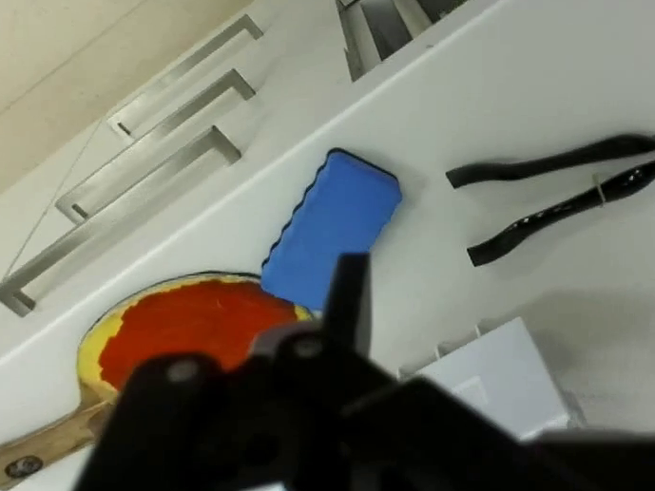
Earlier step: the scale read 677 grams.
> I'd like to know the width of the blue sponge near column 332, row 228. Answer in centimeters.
5.4 centimeters.
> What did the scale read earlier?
The scale read 677 grams.
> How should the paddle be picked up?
Grip it firmly by its wooden handle.
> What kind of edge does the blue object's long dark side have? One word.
Wavy
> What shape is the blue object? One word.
Rectangular
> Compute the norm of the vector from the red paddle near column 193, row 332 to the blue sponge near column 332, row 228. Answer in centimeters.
12.9 centimeters.
